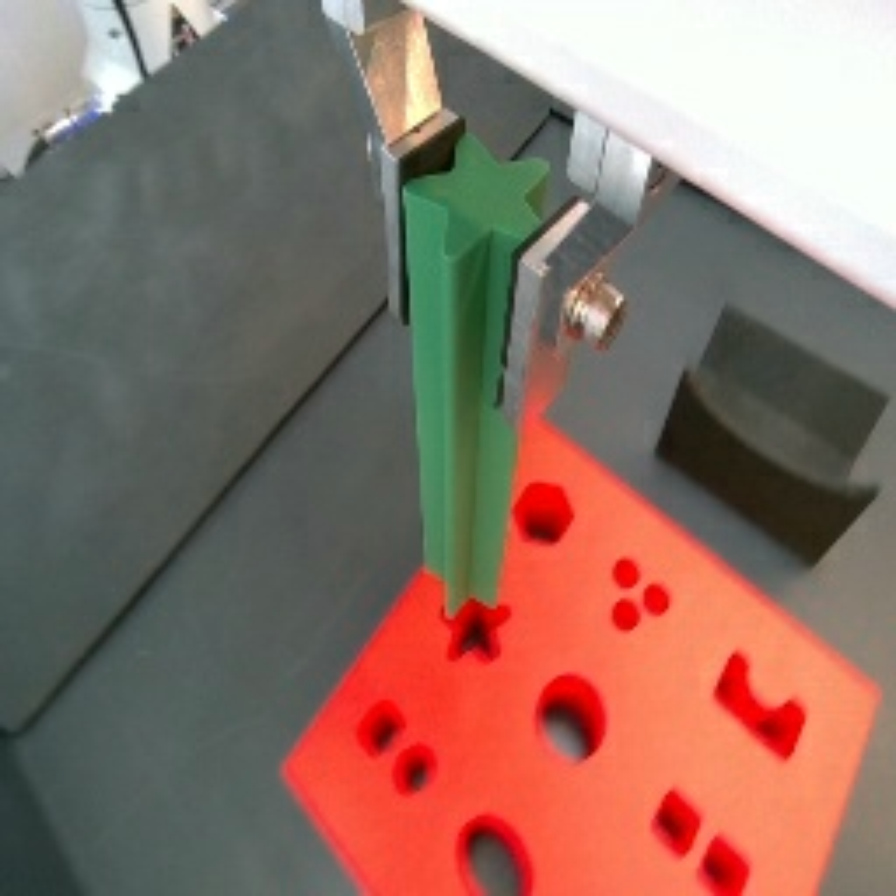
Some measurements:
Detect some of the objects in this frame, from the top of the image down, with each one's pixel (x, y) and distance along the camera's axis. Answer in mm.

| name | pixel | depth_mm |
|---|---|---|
| black curved block | [764, 425] | 417 |
| red board with holes | [635, 715] | 296 |

